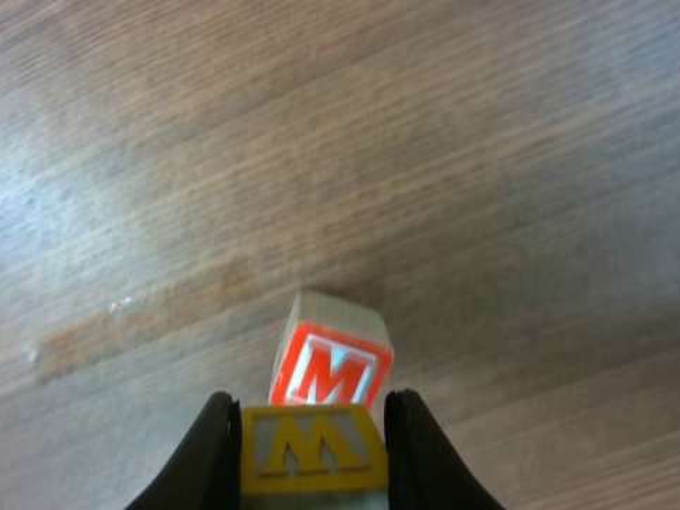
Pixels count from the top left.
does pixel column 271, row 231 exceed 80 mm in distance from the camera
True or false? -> true
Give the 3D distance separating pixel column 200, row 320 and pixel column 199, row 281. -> 15 mm
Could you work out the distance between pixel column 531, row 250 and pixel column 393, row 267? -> 48 mm
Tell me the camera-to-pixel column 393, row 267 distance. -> 159 mm
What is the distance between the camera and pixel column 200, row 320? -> 161 mm
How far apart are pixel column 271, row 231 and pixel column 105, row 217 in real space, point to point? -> 56 mm
